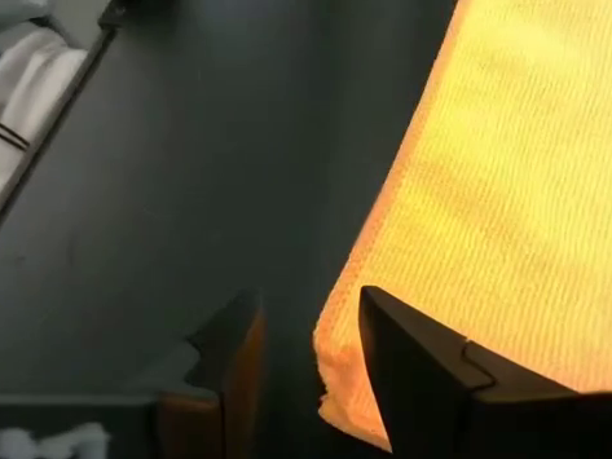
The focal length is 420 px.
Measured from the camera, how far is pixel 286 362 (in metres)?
0.146

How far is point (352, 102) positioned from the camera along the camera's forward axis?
190 millimetres

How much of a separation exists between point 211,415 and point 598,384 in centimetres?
13.2

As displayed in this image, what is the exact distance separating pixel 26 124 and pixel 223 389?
1.937 feet

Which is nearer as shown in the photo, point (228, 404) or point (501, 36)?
point (228, 404)

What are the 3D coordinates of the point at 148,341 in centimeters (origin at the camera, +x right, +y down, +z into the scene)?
(-5.9, 4.2, 15.2)

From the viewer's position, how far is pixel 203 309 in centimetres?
15.5

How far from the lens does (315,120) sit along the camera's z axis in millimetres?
187

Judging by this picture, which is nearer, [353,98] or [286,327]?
[286,327]

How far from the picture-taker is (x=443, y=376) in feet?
0.216

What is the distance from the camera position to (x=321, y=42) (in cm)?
20.7

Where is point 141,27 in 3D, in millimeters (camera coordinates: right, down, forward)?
(-90, -111, 223)

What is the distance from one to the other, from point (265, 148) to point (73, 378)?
12.0 centimetres

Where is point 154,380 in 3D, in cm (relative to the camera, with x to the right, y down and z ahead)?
(-2.2, 2.2, 5.8)

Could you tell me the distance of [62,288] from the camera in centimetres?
16.3

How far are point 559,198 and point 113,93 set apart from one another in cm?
20.3

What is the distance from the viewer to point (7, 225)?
17.7 centimetres

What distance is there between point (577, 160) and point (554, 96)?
0.100 feet

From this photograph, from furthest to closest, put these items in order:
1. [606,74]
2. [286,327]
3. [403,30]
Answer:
[403,30]
[606,74]
[286,327]

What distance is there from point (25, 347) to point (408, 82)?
0.642ft

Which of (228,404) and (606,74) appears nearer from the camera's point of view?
(228,404)

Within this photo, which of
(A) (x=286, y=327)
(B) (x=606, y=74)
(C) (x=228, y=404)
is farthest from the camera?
(B) (x=606, y=74)

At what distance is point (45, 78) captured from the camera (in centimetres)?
54.6
